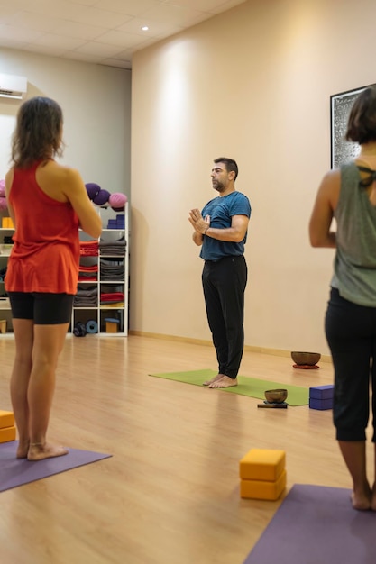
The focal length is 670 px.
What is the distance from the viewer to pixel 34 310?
2.43m

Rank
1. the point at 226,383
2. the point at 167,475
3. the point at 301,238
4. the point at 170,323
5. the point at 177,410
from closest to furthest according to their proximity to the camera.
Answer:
1. the point at 167,475
2. the point at 177,410
3. the point at 226,383
4. the point at 301,238
5. the point at 170,323

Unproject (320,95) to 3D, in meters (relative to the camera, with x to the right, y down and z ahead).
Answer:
(1.13, -1.59, 5.74)

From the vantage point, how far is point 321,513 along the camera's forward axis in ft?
6.38

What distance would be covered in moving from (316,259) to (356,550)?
421cm

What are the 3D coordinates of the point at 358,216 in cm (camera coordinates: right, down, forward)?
(47, -18, 188)

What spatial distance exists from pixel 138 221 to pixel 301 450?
5590 millimetres

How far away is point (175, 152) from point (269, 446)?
16.8ft

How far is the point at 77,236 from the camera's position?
2.54m

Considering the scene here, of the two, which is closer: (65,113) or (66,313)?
(66,313)

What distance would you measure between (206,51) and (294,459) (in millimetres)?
5352

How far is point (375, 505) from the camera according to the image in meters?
1.95

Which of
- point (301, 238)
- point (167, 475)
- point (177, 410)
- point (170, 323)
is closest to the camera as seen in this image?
point (167, 475)

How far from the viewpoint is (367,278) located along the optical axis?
187 cm

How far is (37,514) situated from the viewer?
6.48 ft

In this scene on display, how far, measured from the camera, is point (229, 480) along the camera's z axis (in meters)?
2.34

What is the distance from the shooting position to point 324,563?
1616 mm

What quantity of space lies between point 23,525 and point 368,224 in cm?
128

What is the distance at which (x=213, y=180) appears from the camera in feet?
13.7

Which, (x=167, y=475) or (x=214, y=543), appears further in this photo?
(x=167, y=475)

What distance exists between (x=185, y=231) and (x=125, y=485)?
518cm

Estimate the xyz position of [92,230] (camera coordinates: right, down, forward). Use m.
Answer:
(-0.35, -0.19, 2.48)

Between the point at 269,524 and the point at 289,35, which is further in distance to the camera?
the point at 289,35
